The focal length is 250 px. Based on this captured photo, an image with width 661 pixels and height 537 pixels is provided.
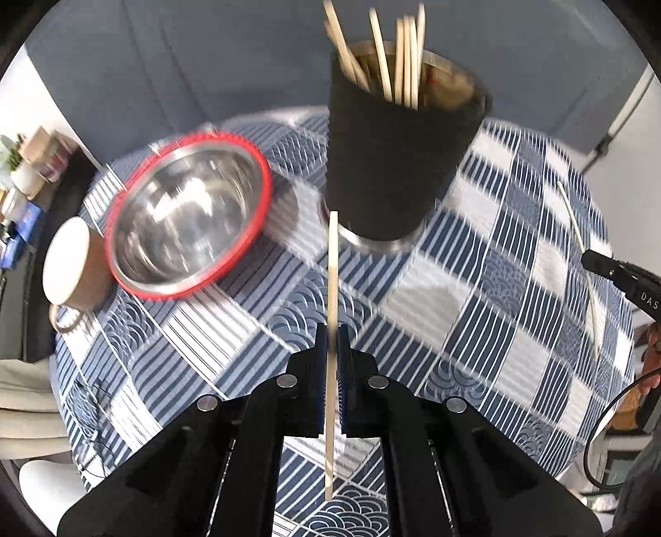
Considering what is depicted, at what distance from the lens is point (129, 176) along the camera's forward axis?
0.295m

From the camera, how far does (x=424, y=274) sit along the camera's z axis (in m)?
0.255

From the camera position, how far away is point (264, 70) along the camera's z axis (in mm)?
252

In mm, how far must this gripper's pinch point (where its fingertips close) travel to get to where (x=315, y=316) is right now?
106

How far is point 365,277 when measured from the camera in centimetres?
25.1

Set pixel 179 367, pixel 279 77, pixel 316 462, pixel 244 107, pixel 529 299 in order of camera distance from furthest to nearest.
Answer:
pixel 244 107 > pixel 279 77 > pixel 529 299 > pixel 179 367 > pixel 316 462

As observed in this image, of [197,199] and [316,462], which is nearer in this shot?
[316,462]

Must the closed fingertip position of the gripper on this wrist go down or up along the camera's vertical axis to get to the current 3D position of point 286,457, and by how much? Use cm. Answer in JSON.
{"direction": "down", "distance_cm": 13.8}

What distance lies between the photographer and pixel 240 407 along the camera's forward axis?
0.071m

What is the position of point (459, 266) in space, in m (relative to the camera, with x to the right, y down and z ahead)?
(0.146, -0.003, 0.261)

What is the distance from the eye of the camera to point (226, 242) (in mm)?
244

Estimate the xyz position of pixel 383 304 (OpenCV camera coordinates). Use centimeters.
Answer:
(5.2, 3.5, 24.2)

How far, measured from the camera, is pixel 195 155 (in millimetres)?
238

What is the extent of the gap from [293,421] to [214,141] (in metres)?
0.282

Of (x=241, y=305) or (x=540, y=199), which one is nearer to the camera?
(x=241, y=305)

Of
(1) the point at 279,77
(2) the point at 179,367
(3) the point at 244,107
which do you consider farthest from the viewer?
(3) the point at 244,107

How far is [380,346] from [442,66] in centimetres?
25.9

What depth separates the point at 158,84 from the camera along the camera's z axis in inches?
8.64

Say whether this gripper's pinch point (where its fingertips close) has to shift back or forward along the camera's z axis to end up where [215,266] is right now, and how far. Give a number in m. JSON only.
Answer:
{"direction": "forward", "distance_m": 0.053}

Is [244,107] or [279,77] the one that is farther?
[244,107]

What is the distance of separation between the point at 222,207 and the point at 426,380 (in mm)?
274

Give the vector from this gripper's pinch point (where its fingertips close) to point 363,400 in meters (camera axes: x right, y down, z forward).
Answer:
(0.011, 0.007, -0.058)

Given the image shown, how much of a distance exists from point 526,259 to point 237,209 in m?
0.370

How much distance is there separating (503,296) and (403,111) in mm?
243

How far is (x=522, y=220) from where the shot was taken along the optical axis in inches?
11.55

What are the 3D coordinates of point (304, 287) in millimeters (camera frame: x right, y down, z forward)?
(-25, 18, 245)

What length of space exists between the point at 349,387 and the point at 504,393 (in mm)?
251
